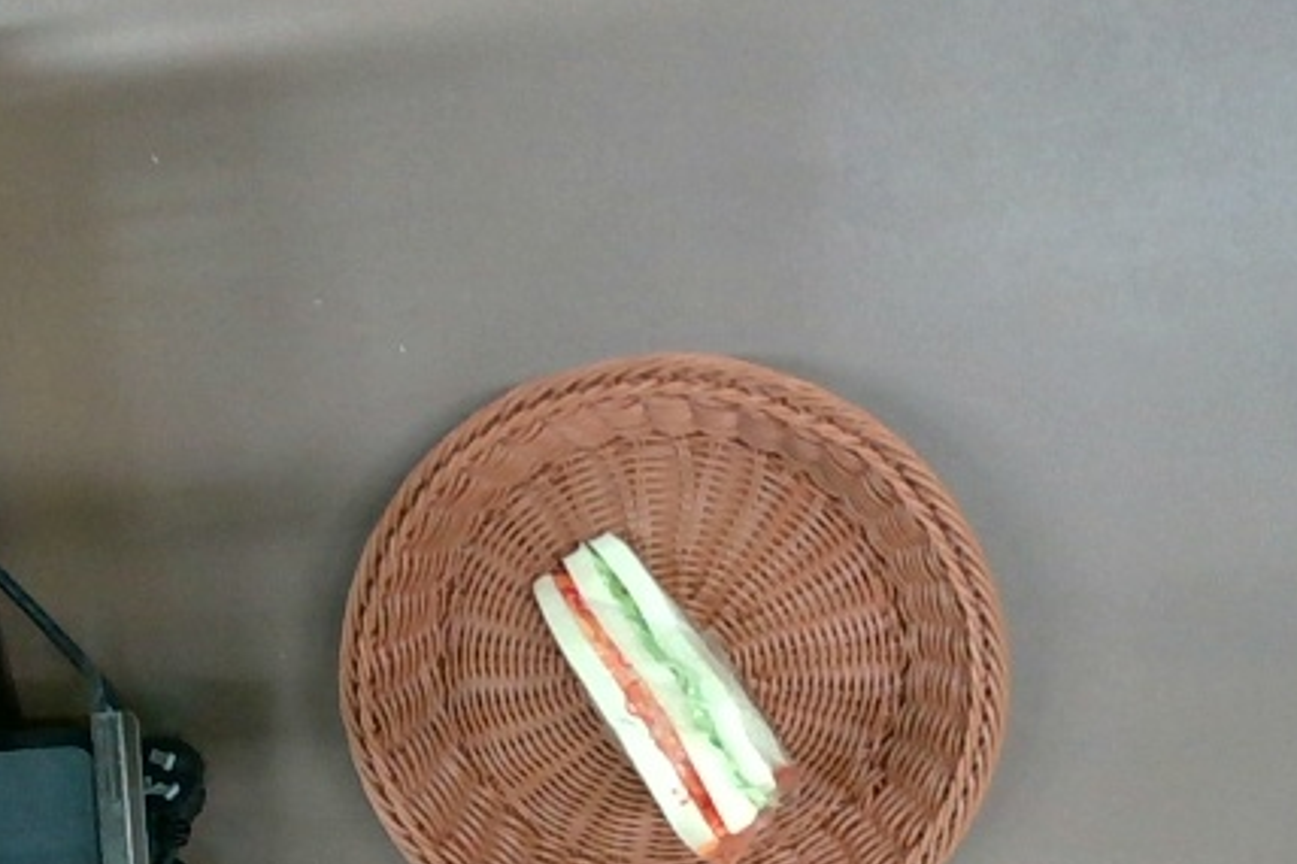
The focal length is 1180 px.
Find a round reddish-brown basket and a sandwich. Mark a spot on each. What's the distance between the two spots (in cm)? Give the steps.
Round reddish-brown basket: at (453, 777), depth ≈ 56.5 cm
Sandwich: at (659, 692), depth ≈ 48.0 cm
Difference in the image plane ≈ 10.6 cm
Depth difference = 56.5 − 48.0 = 8.5 cm
Distance = √(difference in the image plane² + depth difference²) = √(10.6² + 8.5²) = 13.6 cm
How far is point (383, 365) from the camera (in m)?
0.543
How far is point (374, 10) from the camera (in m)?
0.505
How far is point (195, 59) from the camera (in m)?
0.515
